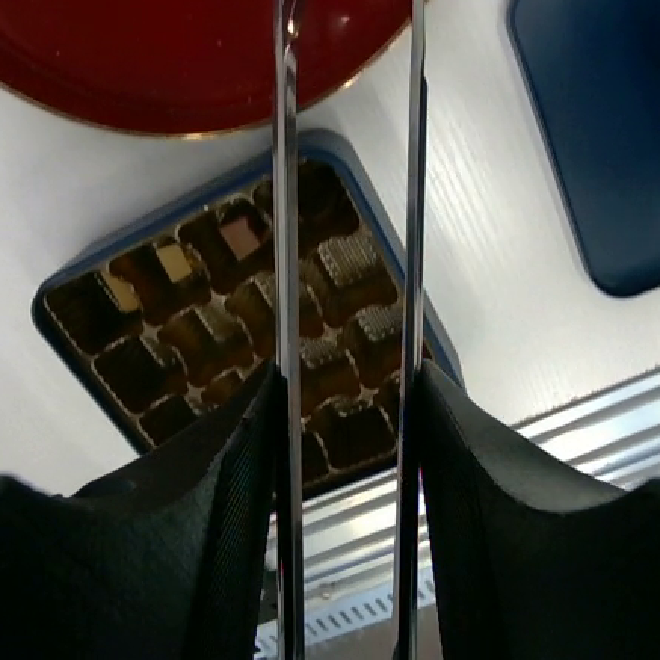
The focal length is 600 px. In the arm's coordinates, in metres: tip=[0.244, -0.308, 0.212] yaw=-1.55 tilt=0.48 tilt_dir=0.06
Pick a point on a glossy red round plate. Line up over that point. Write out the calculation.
Glossy red round plate: pixel (126, 32)
Spot straight below the gripper: (355, 220)
Offset right in the picture ~ -0.116 m
Offset up in the picture ~ 0.082 m
Picture right, in the arm's axes = (cos(yaw), sin(yaw)) = (cos(-1.55), sin(-1.55)) = (0.021, -1.000)
Picture up, in the arm's axes = (-sin(yaw), cos(yaw)) = (1.000, 0.021)
Move = offset right * picture right + offset up * picture up = -0.116 * (0.021, -1.000) + 0.082 * (1.000, 0.021) = (0.080, 0.118) m
Target = tip + move = (0.244, -0.308) + (0.080, 0.118) = (0.324, -0.190) m
Length of the move = sqrt(0.080**2 + 0.118**2) = 0.143 m
Lined up already (within 0.02 m)? 0.143 >= 0.02, so no
